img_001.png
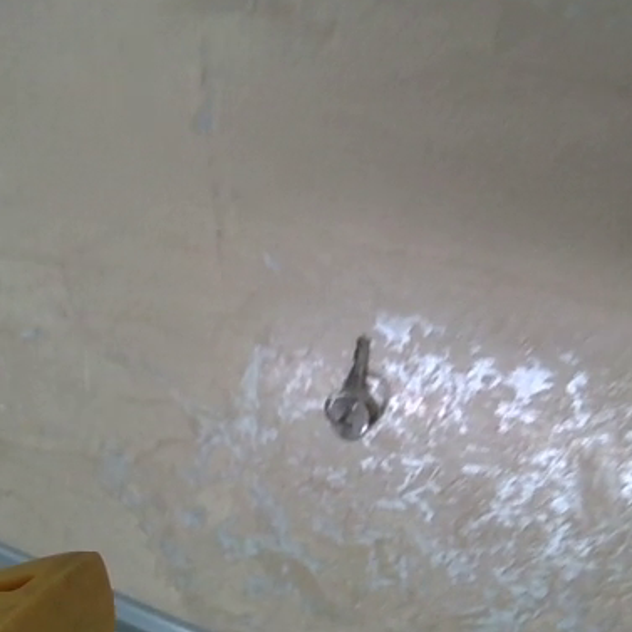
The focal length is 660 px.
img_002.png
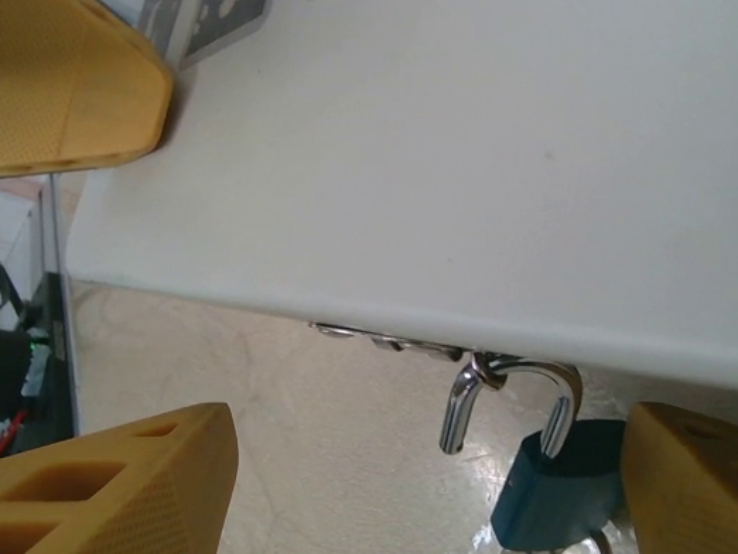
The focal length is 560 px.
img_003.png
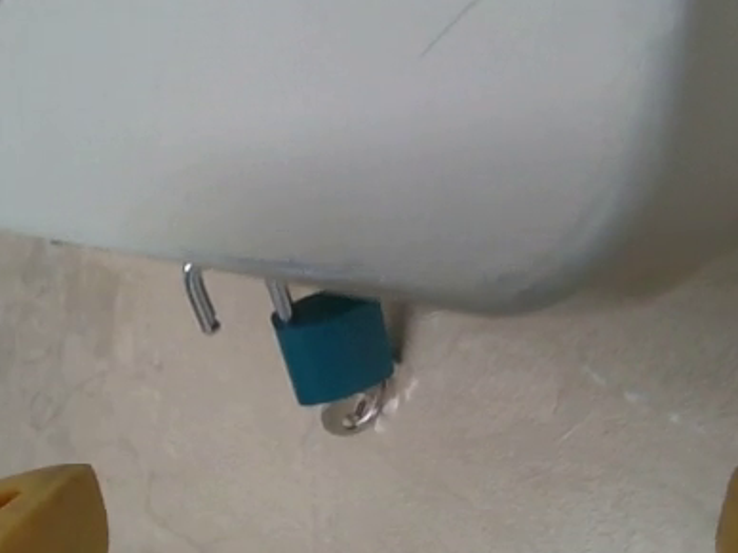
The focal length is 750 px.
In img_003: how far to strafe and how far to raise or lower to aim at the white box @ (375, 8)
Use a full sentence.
To line the gripper up with the white box @ (375, 8), it should move 0.3 cm left and 6.0 cm up.
